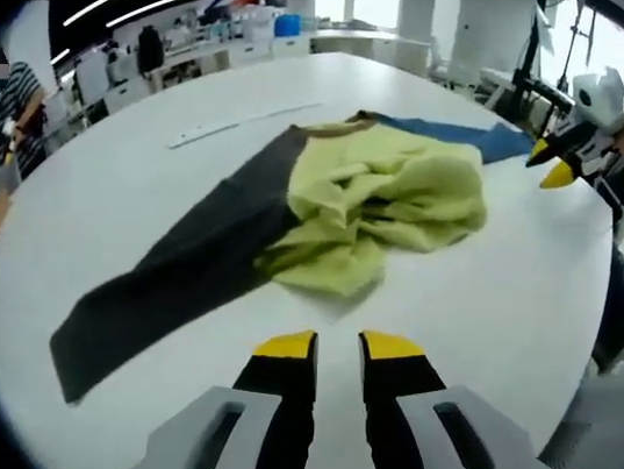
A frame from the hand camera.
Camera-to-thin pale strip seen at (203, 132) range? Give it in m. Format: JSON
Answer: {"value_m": 0.368}
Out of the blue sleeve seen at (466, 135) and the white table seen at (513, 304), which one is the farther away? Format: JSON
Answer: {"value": "blue sleeve"}
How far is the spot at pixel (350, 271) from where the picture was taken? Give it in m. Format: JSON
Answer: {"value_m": 0.173}
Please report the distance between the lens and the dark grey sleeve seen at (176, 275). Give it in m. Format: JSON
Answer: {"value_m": 0.177}
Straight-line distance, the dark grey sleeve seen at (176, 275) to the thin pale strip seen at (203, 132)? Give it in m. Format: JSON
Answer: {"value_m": 0.291}
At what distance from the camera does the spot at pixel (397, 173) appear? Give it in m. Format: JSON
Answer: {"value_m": 0.191}
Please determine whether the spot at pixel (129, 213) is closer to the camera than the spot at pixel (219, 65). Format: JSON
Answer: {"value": true}
